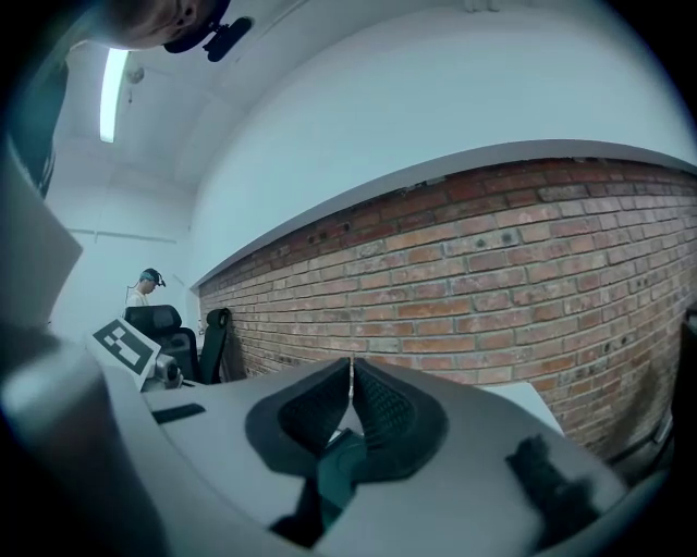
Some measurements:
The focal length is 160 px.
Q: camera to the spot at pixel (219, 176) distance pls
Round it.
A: 51 inches
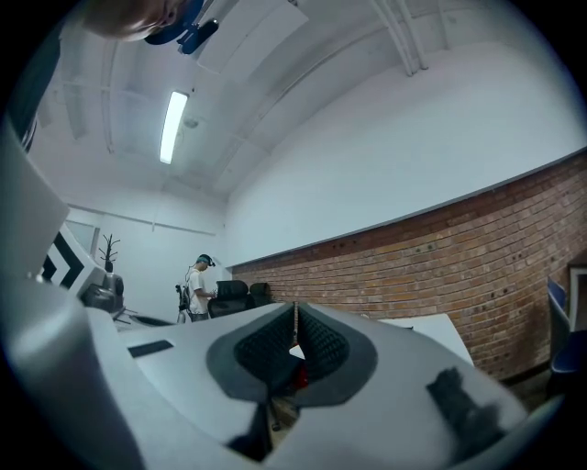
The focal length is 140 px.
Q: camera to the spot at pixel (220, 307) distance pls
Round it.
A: 40 inches
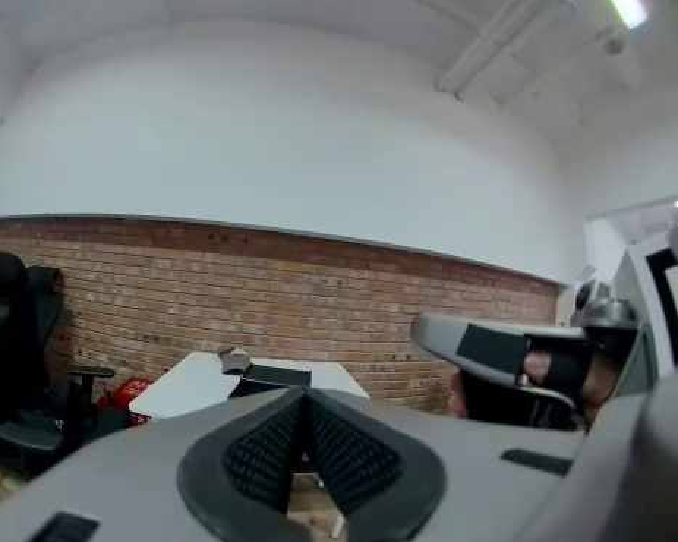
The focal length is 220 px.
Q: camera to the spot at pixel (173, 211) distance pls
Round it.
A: 34 inches
